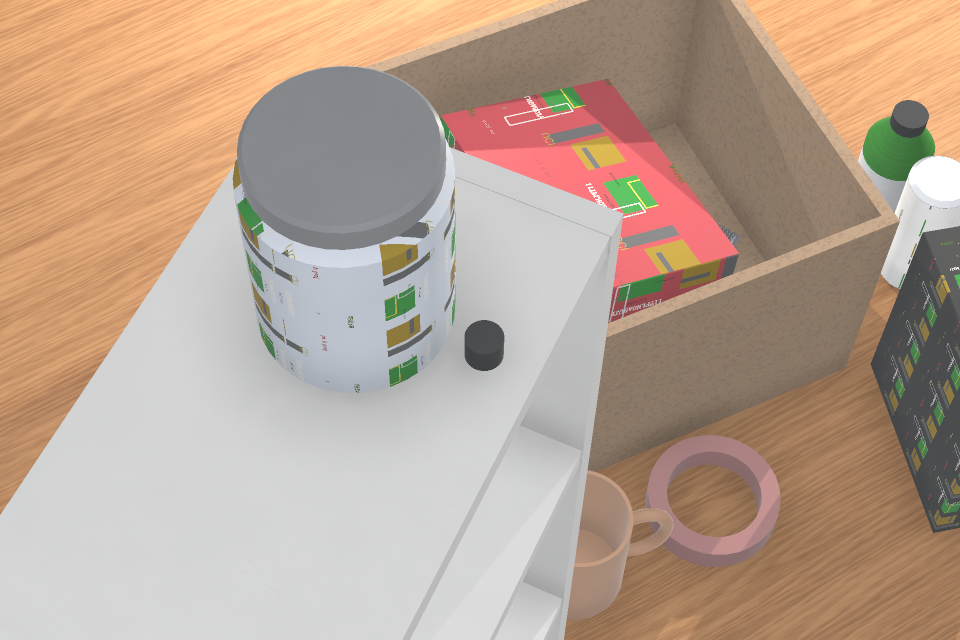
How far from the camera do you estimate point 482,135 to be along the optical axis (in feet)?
4.643

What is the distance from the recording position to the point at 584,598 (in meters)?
1.357

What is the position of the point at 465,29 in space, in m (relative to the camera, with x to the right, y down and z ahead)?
(-0.014, -0.279, 1.707)

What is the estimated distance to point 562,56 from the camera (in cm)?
148.4

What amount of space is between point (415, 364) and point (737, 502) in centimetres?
74.8

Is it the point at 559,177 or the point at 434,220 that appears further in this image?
the point at 559,177

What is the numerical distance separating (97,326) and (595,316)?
30.26 inches

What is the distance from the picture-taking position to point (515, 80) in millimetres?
1483

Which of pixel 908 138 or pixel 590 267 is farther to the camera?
pixel 908 138

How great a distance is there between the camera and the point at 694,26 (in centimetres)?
152.6

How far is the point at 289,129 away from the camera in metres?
0.678

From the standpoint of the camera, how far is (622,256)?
1.337 meters

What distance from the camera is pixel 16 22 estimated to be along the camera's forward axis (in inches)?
67.12

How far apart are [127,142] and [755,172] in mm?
571

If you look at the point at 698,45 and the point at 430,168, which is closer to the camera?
the point at 430,168

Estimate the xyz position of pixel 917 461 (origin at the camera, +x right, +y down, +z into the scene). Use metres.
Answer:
(0.355, 0.115, 1.442)

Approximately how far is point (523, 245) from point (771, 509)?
0.680 m
